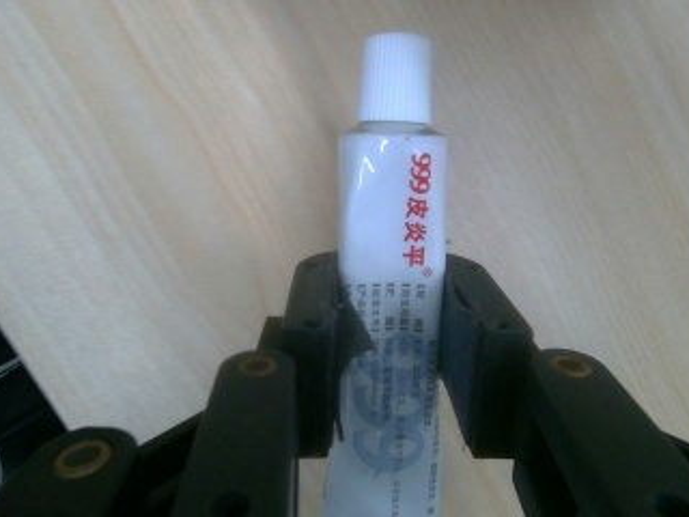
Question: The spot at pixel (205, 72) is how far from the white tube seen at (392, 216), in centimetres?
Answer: Approx. 7.5 cm.

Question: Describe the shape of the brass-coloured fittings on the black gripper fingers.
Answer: They are round and ring-shaped.

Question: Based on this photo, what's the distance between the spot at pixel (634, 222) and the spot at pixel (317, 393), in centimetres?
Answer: Approx. 11.8 cm.

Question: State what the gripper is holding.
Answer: a white tube with red lettering

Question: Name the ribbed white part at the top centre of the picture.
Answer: a screw cap

